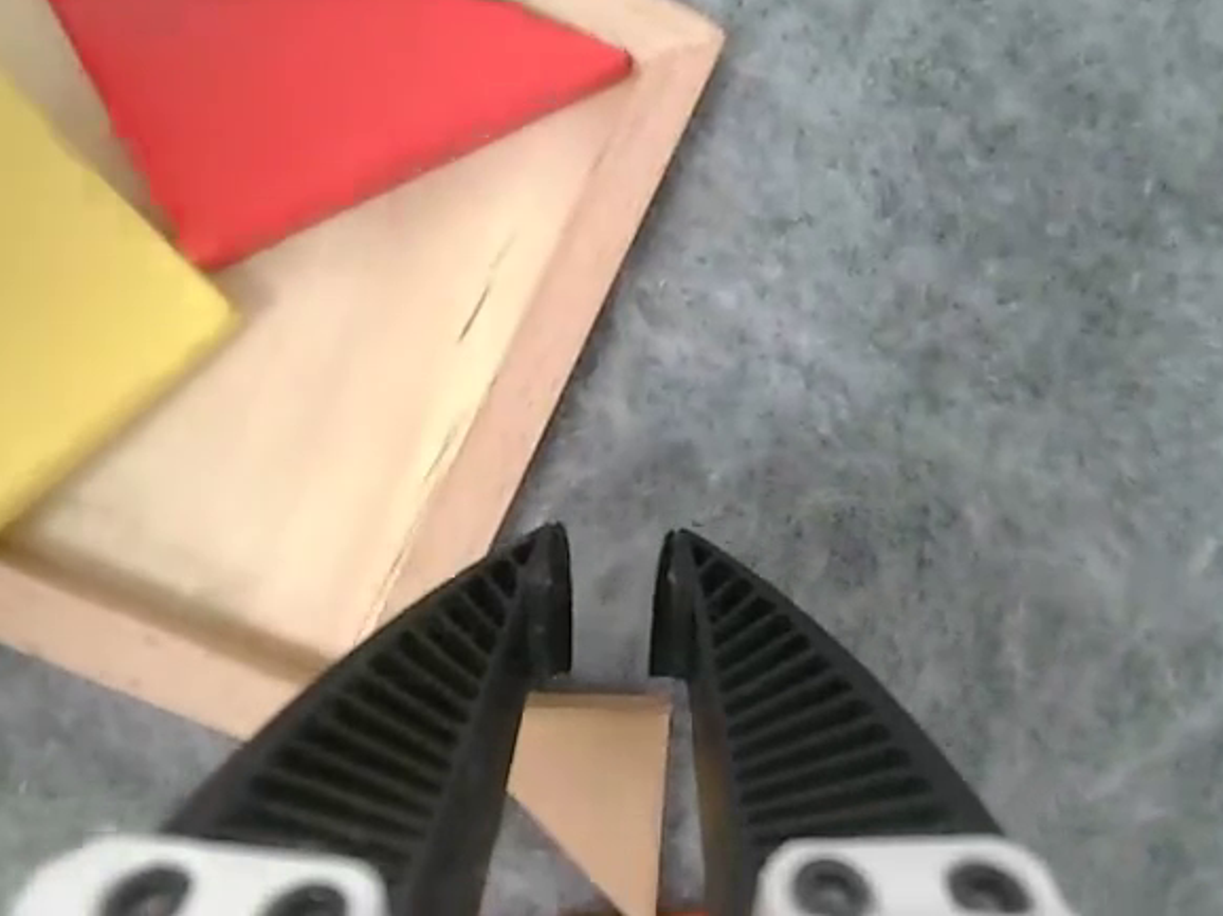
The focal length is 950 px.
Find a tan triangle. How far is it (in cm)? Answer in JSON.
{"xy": [589, 766], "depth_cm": 14.4}
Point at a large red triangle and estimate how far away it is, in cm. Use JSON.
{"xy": [282, 75], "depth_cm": 13.5}
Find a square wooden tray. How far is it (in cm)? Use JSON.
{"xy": [339, 462], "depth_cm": 14.3}
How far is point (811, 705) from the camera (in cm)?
9.7
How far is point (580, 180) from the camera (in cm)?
14.7
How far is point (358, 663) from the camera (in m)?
0.097
